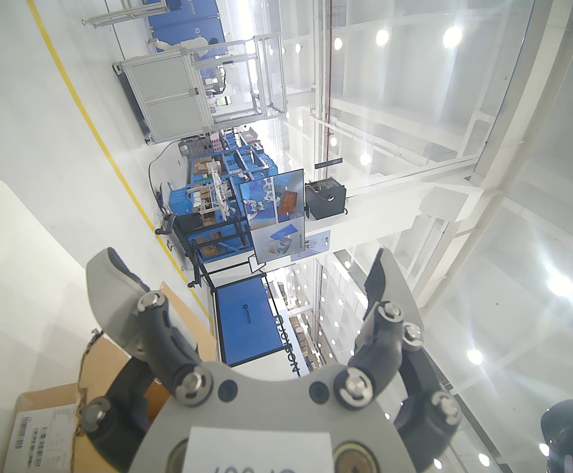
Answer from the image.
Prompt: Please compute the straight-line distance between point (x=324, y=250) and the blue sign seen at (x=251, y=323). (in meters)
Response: 1.60 metres

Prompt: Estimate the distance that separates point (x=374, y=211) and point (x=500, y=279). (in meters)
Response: 2.87 metres

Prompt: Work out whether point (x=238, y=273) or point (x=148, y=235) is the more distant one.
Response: point (x=238, y=273)

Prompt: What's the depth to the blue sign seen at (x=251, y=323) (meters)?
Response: 3.02 metres

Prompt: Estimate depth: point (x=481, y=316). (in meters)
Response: 4.02 metres

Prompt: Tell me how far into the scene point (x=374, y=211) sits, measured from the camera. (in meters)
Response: 3.36 metres

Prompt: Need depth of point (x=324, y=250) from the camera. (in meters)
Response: 3.51 metres

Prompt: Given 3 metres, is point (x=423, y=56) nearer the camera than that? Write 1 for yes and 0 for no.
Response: 0

